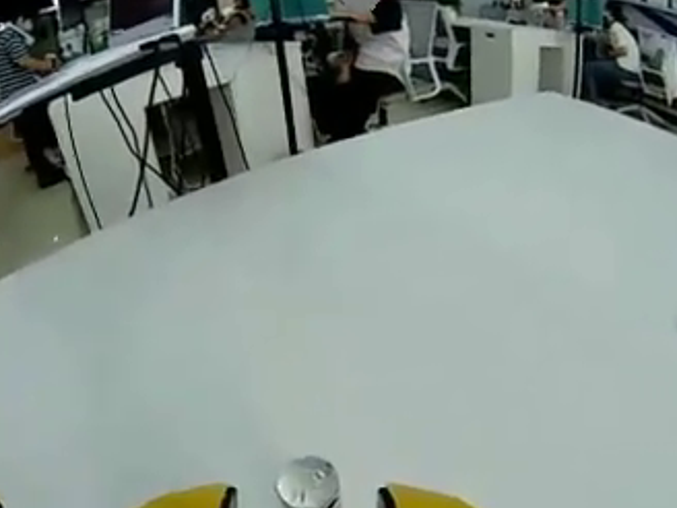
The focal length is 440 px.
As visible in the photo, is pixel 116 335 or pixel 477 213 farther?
pixel 477 213

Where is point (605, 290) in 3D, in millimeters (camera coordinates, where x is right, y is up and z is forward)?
(201, -22, 284)

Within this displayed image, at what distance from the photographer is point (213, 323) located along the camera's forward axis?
0.279m

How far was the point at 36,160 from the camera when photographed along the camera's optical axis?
2759 mm

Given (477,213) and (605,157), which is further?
(605,157)

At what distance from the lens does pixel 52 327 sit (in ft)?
0.924

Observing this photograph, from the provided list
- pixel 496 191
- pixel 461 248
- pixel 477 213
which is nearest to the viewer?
pixel 461 248

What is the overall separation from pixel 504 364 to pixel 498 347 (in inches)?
0.52

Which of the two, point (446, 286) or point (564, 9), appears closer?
point (446, 286)

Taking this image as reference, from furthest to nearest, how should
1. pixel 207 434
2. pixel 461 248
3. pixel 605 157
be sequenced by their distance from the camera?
pixel 605 157, pixel 461 248, pixel 207 434

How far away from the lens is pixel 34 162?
9.044 feet

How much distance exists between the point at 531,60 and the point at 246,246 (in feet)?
11.516

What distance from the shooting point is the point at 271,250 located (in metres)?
0.349

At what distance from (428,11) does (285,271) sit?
2.458m

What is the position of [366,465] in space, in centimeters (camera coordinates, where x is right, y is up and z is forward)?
(1.5, -9.7, 18.7)

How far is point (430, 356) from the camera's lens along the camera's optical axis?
0.244 m

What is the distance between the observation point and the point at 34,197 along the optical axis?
2696mm

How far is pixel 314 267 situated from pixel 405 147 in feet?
0.895

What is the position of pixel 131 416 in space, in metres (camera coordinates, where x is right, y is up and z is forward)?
(-0.115, -0.090, 0.213)

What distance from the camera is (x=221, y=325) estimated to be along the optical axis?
0.277 metres

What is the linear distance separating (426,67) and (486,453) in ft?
8.075

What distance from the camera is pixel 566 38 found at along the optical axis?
3.132 meters

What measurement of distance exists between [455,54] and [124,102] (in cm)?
275.8
